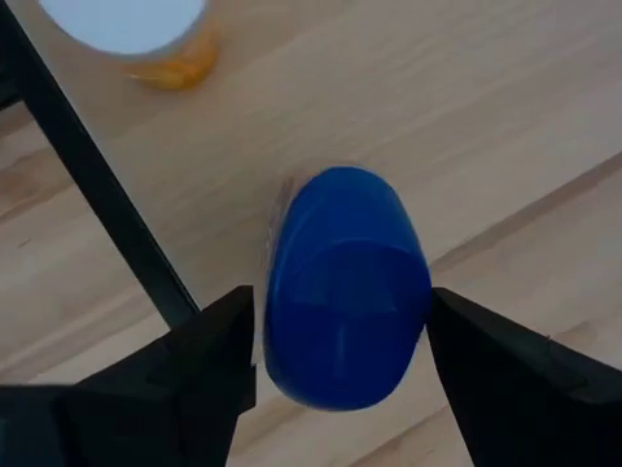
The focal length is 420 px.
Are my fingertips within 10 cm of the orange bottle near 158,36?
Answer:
yes
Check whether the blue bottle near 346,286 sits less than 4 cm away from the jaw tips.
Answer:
yes
